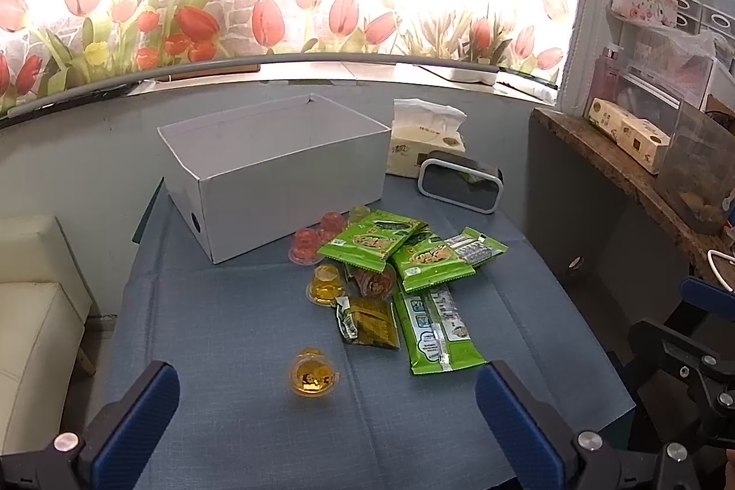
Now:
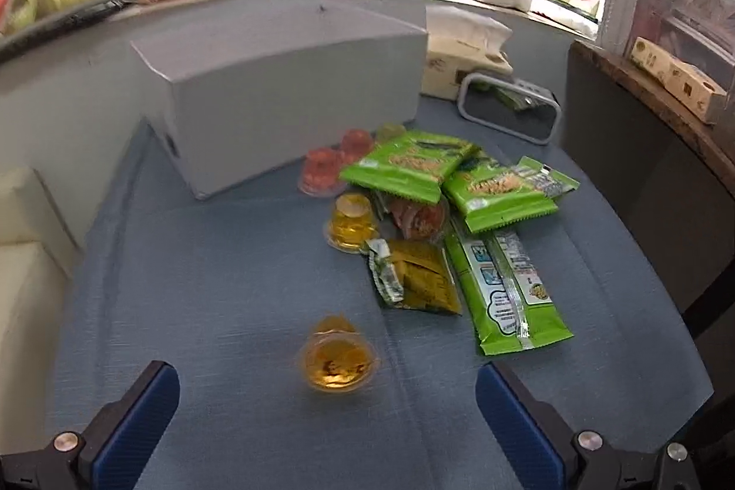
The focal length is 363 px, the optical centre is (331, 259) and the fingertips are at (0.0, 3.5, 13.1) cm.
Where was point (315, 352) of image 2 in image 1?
[297, 369]
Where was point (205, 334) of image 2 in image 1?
[219, 360]
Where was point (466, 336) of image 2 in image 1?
[403, 362]
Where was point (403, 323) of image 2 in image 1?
[358, 353]
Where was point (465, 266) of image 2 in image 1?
[405, 315]
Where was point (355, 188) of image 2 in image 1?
[328, 260]
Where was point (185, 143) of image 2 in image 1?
[208, 224]
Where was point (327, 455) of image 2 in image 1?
[304, 436]
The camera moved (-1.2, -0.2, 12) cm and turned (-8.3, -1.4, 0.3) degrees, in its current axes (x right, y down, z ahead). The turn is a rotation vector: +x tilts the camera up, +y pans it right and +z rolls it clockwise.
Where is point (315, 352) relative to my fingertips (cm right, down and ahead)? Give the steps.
Match in image 1: (297, 369)
Lens distortion: small
With the camera's turn undone = (297, 369) rotated by (8.3, 1.4, -0.3) degrees = (307, 314)
Disparity in y = 314 - 352 = -38 px
Pixels from centre = 314 - 259 = 55 px
Depth = (focal length · move down - pixels from centre · move ahead) / disparity = (363 · (-0.2) - 55 · 12) / (-38) = (-72.6 - 660) / (-38) = -732.6 / (-38) = 19.3 cm
Right of the camera ≈ -0.9 cm
Down from the camera ≈ 5.1 cm
From the fingertips = (right, down, depth) - fingertips = (-0.9, 5.1, 19.3) - (0.0, 3.5, 13.1) = (-0.9, 1.6, 6.2) cm
Would closing now pinch that exact spot? no
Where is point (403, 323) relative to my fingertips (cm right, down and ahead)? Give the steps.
Match in image 1: (358, 353)
Lens distortion: small
With the camera's turn undone = (358, 353) rotated by (8.3, 1.4, -0.3) degrees = (366, 299)
Disparity in x = 366 - 403 = -37 px
Pixels from centre = 366 - 331 = 35 px
Depth = (focal length · move right - pixels from centre · move ahead) / disparity = (363 · (-1.2) - 35 · 12) / (-37) = (-435.6 - 420) / (-37) = -855.6 / (-37) = 23.1 cm
Right of the camera ≈ 4.7 cm
Down from the camera ≈ 4.2 cm
From the fingertips = (right, down, depth) - fingertips = (4.7, 4.2, 23.1) - (0.0, 3.5, 13.1) = (4.7, 0.7, 10.0) cm
Would closing now pinch that exact spot? no
